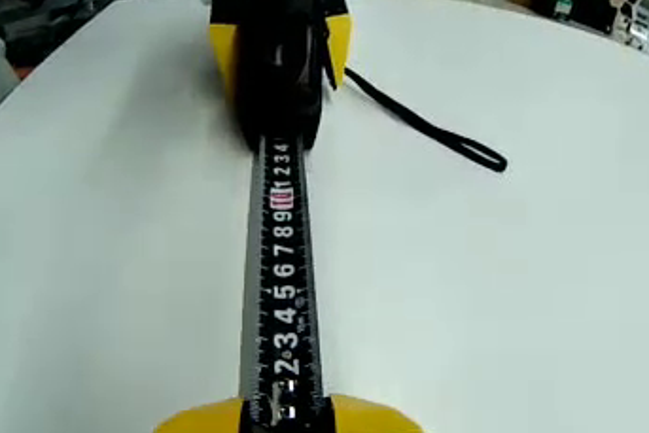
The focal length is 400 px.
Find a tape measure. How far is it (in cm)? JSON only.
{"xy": [282, 379], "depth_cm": 12.5}
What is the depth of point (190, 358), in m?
0.139
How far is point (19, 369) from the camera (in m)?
0.128
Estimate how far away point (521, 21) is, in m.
0.482
